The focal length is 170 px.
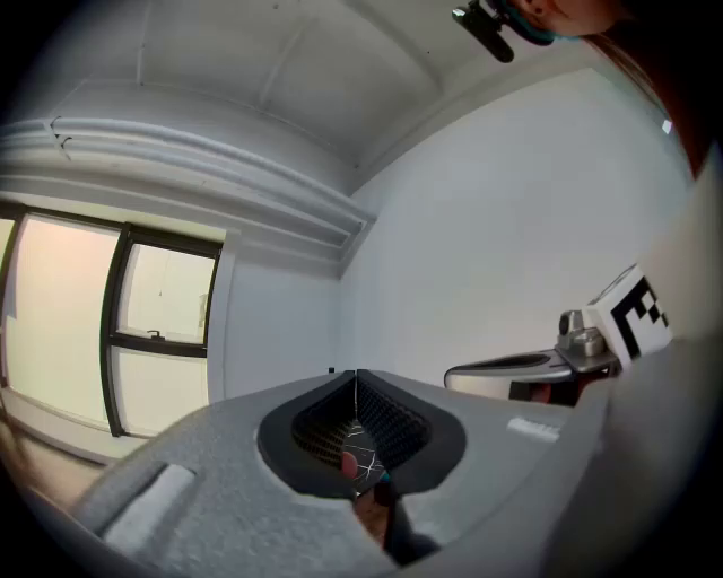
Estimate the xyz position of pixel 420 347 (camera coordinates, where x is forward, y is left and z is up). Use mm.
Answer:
(913, -343, -342)

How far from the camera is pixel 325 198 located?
1.122m

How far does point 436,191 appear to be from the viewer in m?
0.980

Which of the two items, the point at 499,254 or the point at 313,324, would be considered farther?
the point at 313,324

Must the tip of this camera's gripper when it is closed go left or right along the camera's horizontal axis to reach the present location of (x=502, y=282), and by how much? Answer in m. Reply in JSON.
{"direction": "right", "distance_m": 0.634}

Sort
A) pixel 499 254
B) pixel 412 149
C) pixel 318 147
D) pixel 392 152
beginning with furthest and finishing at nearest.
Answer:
pixel 318 147, pixel 392 152, pixel 412 149, pixel 499 254

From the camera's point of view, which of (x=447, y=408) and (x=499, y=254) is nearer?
(x=447, y=408)

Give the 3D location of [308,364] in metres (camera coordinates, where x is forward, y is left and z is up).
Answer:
(1.325, 0.430, -0.644)

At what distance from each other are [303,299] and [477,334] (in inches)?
49.74

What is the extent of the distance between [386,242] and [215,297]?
1294mm

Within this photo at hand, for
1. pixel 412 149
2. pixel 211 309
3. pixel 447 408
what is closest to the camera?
pixel 447 408

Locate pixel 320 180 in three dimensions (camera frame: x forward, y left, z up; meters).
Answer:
(1.663, 0.439, 1.176)

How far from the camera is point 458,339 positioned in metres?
0.763

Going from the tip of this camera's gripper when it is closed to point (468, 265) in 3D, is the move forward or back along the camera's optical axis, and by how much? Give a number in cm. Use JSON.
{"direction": "forward", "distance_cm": 67.3}

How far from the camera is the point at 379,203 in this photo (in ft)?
4.628

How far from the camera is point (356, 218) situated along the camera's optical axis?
4.877 ft

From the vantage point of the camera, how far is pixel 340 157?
1.931 metres

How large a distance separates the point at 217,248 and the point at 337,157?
1792mm

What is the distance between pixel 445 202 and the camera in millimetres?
921

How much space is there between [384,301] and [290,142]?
6.428ft

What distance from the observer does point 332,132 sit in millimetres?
1701

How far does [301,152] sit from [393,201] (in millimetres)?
1251

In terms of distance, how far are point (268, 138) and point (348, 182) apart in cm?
105.0

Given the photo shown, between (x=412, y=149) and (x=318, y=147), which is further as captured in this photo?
(x=318, y=147)

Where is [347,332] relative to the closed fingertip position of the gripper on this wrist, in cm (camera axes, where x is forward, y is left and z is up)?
(134.1, 12.2, -34.0)

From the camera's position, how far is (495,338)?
2.061 feet

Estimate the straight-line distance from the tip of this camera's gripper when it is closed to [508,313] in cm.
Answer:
80.8
